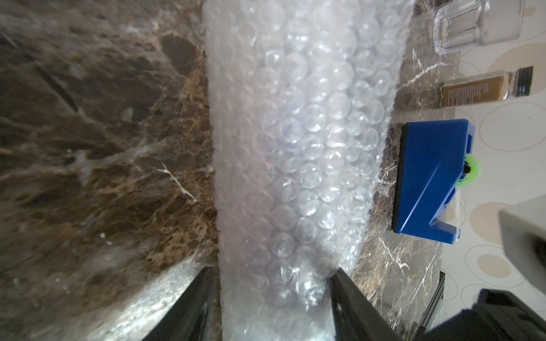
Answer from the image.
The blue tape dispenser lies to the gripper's right.
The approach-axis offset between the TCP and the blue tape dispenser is 15.6 cm.
